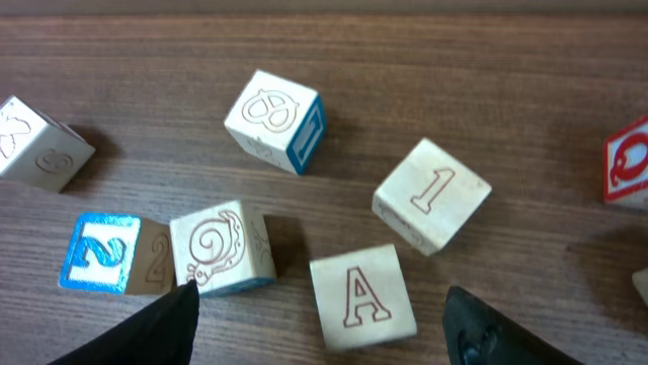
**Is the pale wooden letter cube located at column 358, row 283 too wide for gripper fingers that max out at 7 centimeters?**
no

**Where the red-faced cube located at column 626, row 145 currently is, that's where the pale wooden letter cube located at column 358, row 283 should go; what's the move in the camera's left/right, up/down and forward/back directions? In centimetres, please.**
right 10.9; up 4.9; forward 1.9

